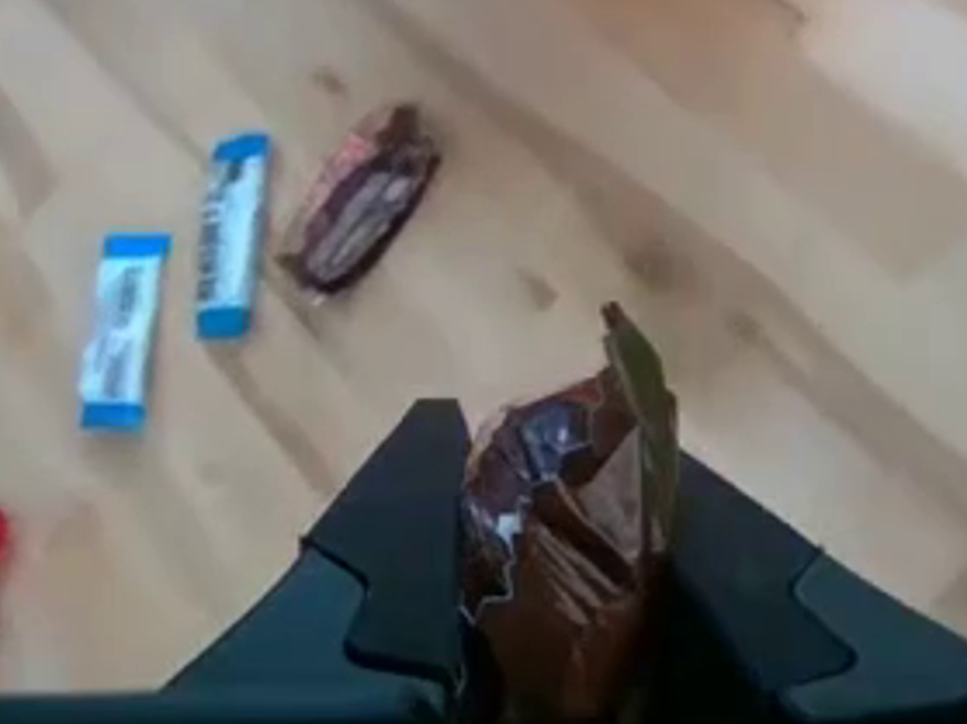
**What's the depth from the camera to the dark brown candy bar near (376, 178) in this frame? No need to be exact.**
48 cm

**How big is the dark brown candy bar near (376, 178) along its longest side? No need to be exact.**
9 cm

